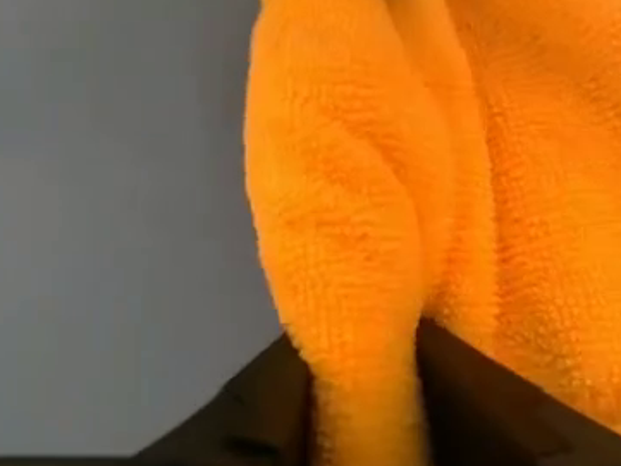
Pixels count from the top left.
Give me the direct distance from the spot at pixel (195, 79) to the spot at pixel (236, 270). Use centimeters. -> 5.3 cm
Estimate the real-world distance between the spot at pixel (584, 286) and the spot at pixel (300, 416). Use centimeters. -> 6.0 cm
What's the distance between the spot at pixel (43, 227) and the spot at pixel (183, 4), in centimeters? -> 7.3 cm
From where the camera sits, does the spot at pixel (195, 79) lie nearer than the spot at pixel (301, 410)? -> No
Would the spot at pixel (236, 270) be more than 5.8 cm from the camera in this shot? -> Yes
